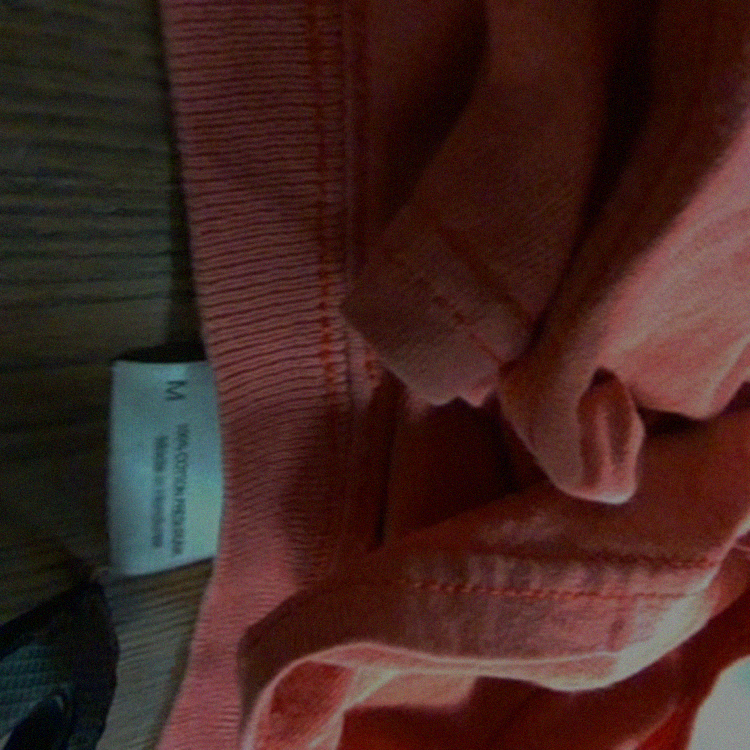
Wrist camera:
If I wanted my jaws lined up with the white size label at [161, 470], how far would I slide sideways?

Left: 0.037 metres

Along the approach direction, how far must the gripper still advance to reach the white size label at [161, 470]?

Around 0.006 metres

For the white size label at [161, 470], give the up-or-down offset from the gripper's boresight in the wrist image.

Up: 0.021 metres

